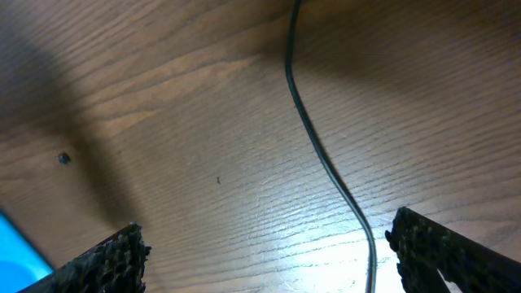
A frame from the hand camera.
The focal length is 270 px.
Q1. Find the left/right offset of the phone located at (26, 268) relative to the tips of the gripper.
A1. 156 millimetres left or so.

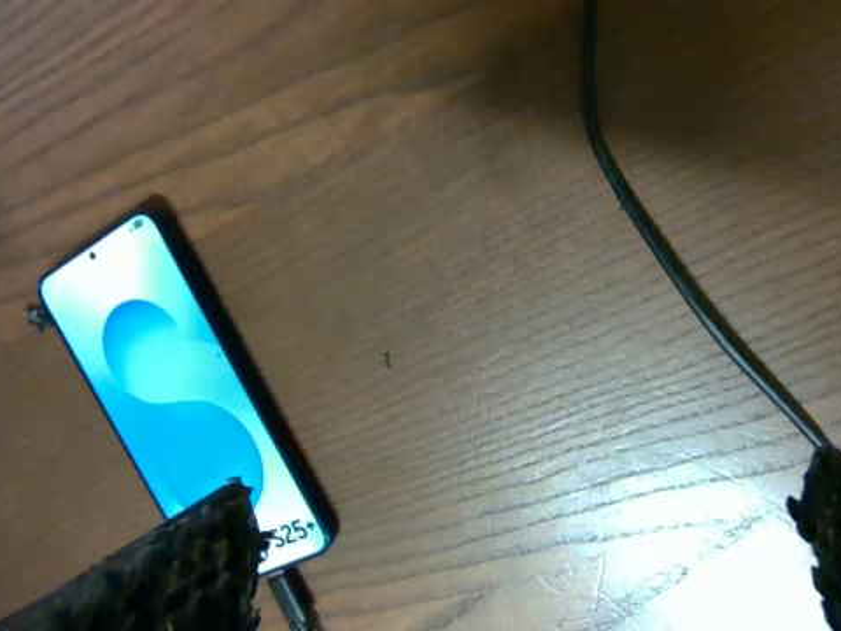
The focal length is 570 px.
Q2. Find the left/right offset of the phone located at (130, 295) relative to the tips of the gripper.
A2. 155 millimetres left or so.

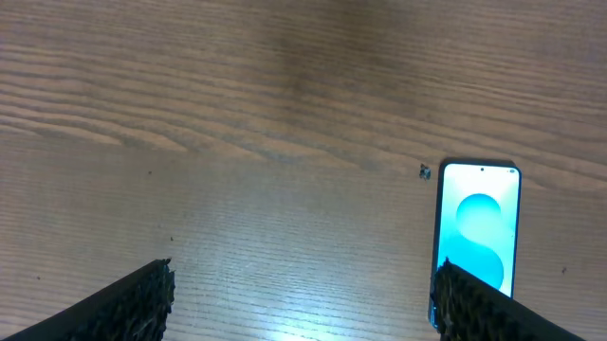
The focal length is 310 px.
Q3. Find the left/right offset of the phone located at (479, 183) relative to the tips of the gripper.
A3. 161 millimetres right or so.

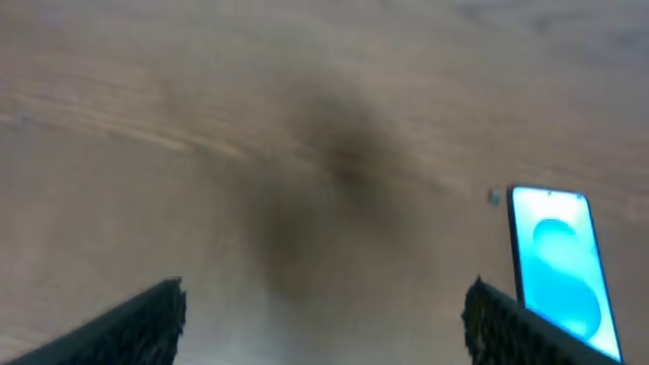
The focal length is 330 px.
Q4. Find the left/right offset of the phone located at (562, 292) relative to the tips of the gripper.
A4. 195 millimetres right or so.

